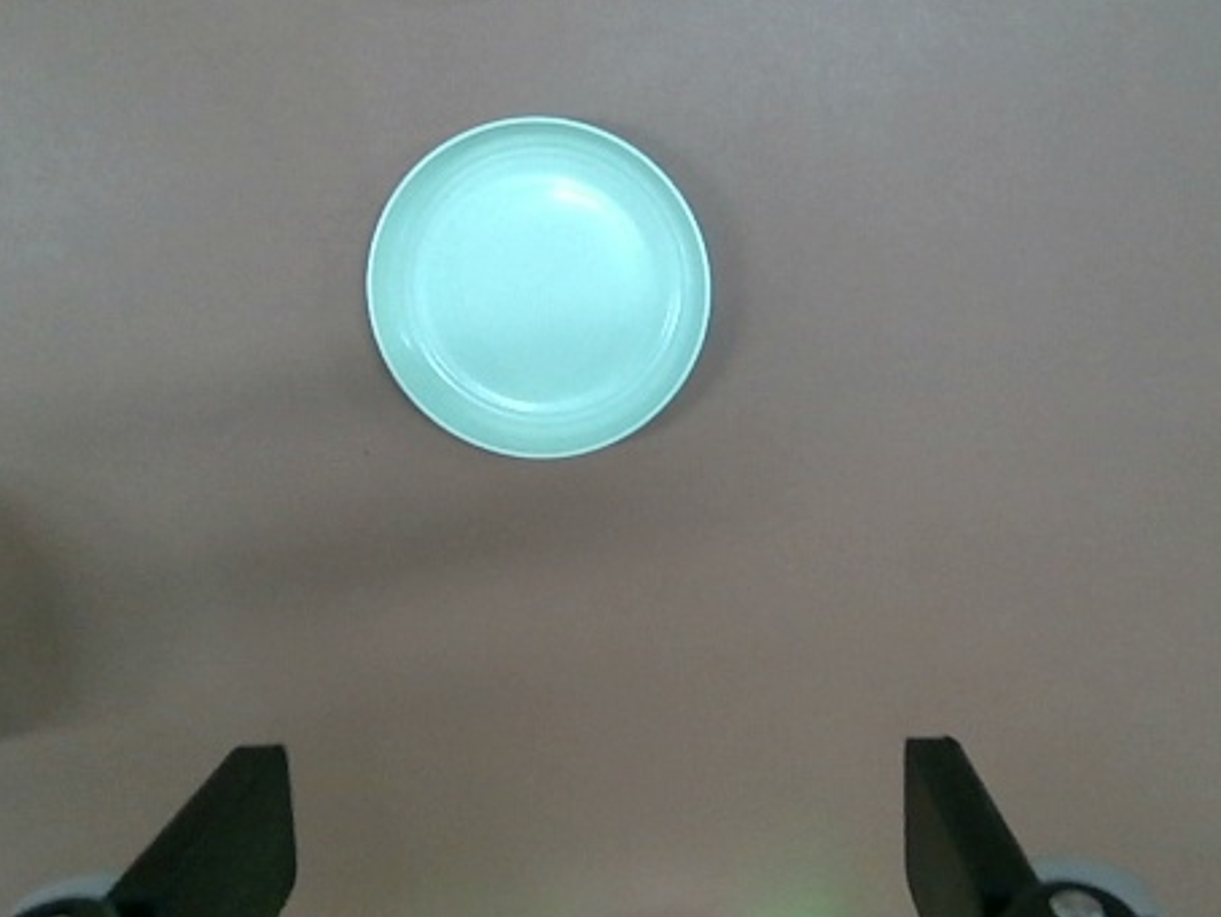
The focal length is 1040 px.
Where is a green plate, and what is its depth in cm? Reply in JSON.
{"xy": [539, 262], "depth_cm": 61.1}
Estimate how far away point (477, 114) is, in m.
0.60
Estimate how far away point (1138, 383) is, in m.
0.65
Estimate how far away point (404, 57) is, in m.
0.59
